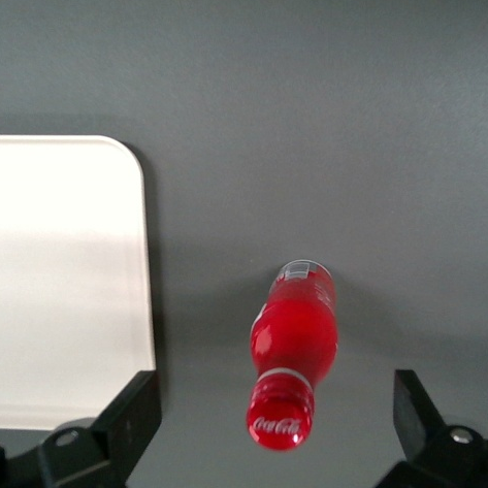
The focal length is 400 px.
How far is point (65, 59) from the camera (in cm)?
32.1
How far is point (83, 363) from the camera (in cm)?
36.7
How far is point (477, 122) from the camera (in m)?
0.32
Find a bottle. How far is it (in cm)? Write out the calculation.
Pixel: (294, 338)
Opposite edges: (252, 353), (333, 357)
Apparent size = sqrt((333 - 252)**2 + (357 - 353)**2) = 81 px
Actual size ~ 4.5 cm
Distance from the camera = focal length * actual size / apparent size = 400 * 4.5 / 81 = 22.2 cm
